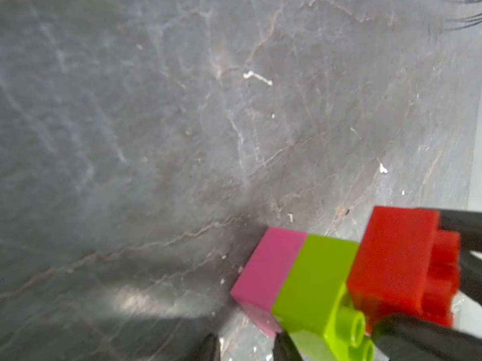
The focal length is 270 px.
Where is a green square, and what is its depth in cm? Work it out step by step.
Pixel: (314, 311)
Edge pixels: (273, 314), (352, 302)
Apparent size = sqrt((352 - 273)^2 + (314 - 302)^2) = 80 px
True size: about 2.5 cm
Depth = focal length * true size / apparent size = 270 * 2.5 / 80 = 8.4 cm
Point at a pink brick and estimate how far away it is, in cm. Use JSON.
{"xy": [259, 283], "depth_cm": 9.8}
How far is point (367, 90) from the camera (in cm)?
16.2
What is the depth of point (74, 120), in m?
0.061
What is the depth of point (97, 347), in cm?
7.1
